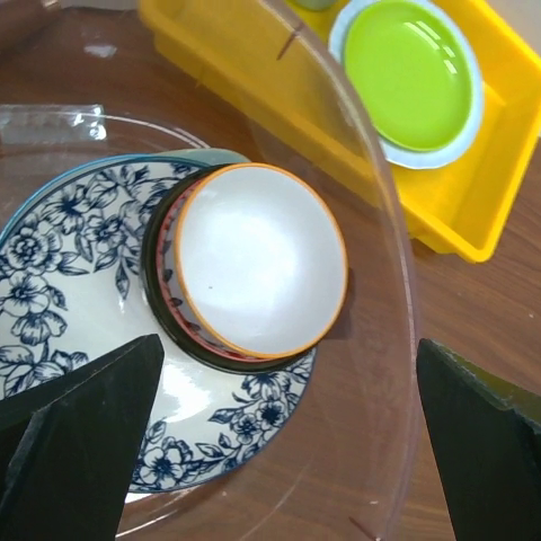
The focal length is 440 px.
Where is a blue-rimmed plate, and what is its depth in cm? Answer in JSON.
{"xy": [62, 295], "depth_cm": 27.2}
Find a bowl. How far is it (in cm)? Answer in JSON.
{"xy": [260, 254], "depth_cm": 26.9}
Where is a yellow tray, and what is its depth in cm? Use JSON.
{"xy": [458, 203], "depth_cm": 48.6}
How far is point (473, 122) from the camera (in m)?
0.452
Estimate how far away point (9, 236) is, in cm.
25.0
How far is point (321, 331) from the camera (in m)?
0.262
